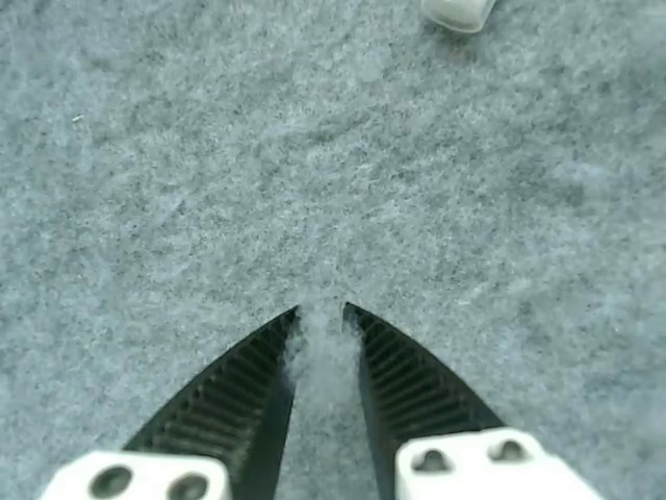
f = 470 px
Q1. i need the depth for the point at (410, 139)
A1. 0.134 m.

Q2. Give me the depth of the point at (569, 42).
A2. 0.128 m.

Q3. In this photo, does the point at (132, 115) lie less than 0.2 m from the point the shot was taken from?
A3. Yes.

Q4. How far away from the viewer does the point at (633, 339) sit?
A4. 0.129 m.

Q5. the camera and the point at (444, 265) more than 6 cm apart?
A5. Yes.

